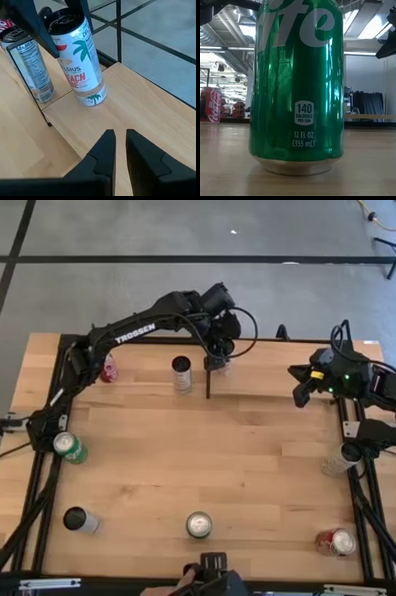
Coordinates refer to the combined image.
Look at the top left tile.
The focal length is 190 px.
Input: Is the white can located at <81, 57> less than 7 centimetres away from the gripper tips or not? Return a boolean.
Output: False
